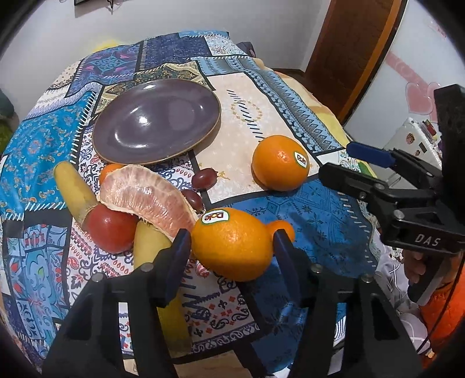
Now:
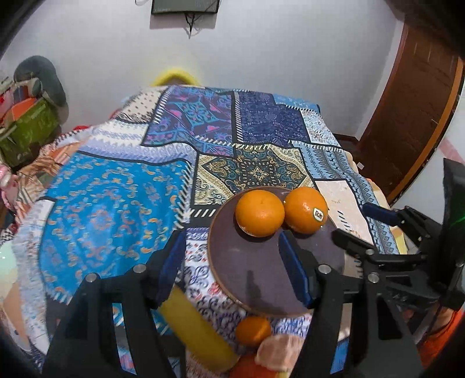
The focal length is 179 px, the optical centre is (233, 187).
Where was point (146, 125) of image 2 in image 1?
[69, 84]
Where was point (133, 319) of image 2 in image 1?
on the gripper
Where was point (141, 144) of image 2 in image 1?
[65, 97]
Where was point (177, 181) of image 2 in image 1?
[83, 104]
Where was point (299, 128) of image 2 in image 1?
[201, 48]
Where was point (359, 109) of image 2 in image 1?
[299, 42]
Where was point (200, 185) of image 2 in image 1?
[101, 102]
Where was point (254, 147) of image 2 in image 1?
[153, 69]
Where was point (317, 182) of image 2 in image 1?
[209, 77]
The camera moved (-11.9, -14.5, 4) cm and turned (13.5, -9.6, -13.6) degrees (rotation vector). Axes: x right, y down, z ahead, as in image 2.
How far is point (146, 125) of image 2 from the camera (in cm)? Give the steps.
In image 1: (69, 84)
Lens distortion: too large to triangulate
Estimated depth ≈ 33.6 cm
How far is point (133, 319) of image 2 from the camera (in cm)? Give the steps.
In image 1: it moves with the camera, so can't triangulate
Estimated depth ≈ 4.2 cm
